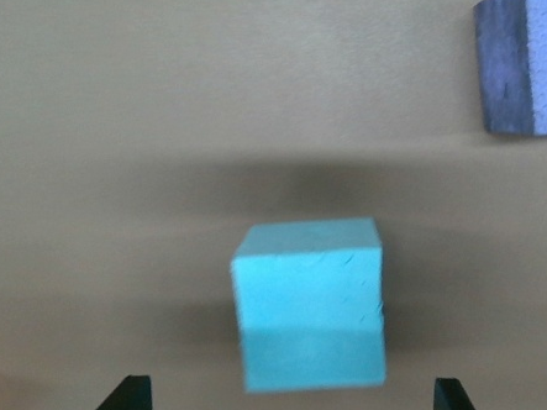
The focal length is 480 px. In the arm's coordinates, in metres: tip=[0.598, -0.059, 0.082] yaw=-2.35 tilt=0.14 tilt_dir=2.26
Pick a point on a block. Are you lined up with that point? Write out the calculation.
Block: pixel (311, 303)
Going straight down, the gripper lands at: (301, 339)
Gap right in the image ≈ 0.005 m
Gap up in the image ≈ 0.016 m
Image right, in the arm's axes = (cos(yaw), sin(yaw)) = (cos(-2.35), sin(-2.35)) = (-0.703, -0.711)
Image up, in the arm's axes = (-sin(yaw), cos(yaw)) = (0.711, -0.703)
Move = gap right × image right + gap up × image up = 0.005 × (-0.703, -0.711) + 0.016 × (0.711, -0.703) = (0.008, -0.015) m
New position = tip + move = (0.598, -0.059) + (0.008, -0.015) = (0.606, -0.074) m
Length of the move = √(0.008² + (-0.015)²) = 0.017 m
Lined up (within 0.02 m)? 0.017 < 0.02, so yes
